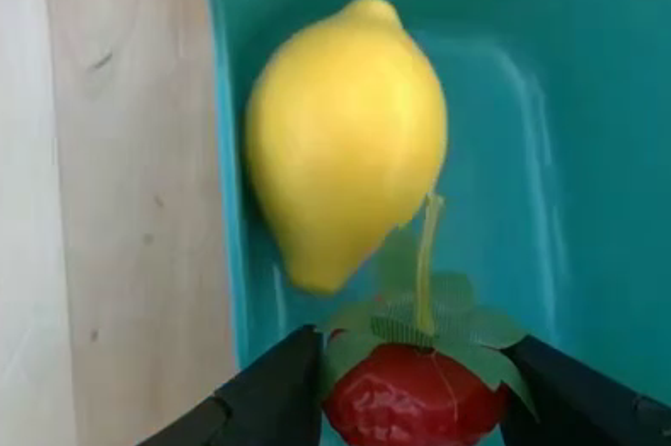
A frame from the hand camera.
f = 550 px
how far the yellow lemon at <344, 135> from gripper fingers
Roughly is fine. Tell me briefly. The yellow lemon at <344, 135> sits 2 in from the gripper's fingertips.
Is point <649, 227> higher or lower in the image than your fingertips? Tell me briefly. Point <649, 227> is higher in the image.
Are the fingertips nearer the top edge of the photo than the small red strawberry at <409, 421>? Yes.
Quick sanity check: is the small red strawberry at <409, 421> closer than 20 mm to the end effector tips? No
